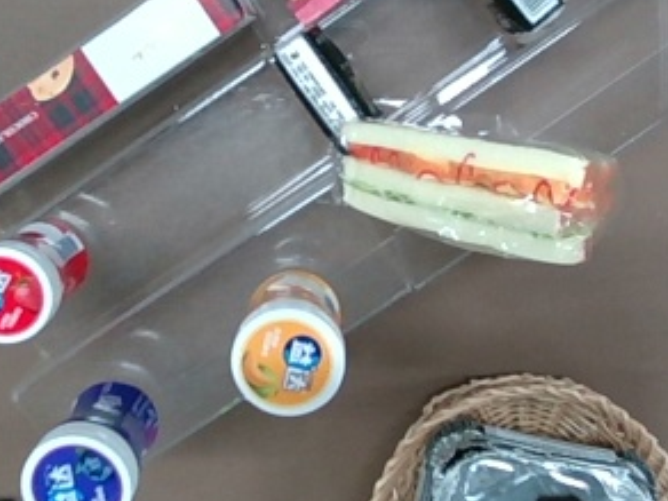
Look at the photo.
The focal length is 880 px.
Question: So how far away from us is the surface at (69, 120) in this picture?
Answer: about 0.522 metres

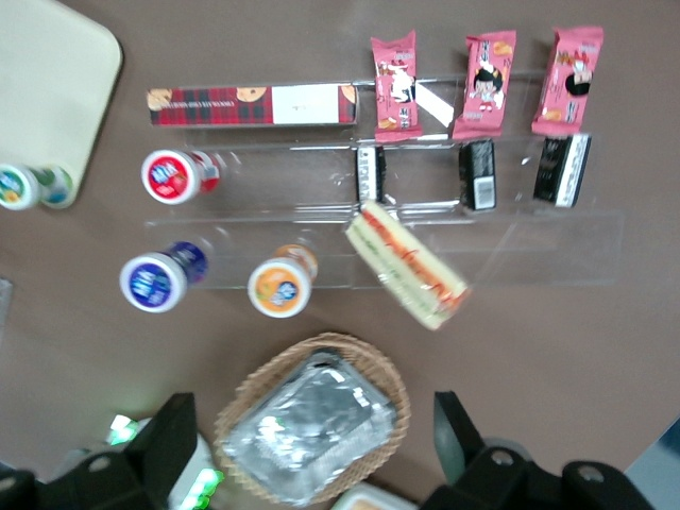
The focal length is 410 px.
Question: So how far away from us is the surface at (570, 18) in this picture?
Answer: about 0.514 metres

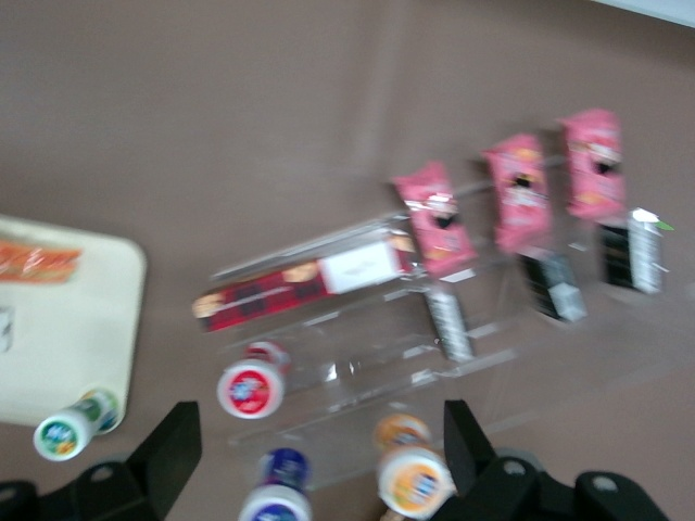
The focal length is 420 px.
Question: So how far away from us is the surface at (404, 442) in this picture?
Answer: about 0.373 metres

